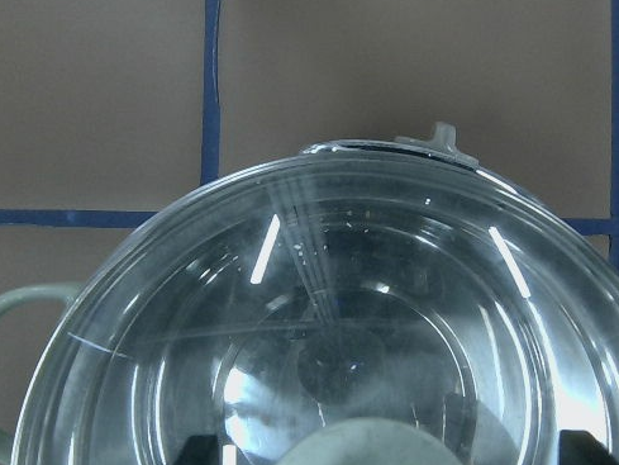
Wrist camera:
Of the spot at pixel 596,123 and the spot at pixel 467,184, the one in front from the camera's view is the spot at pixel 467,184.
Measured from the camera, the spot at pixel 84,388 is 0.221 metres away.
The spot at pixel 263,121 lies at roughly 0.343 metres from the camera.
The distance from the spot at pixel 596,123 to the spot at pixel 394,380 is 0.192 metres.
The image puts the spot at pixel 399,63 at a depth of 0.341 metres.
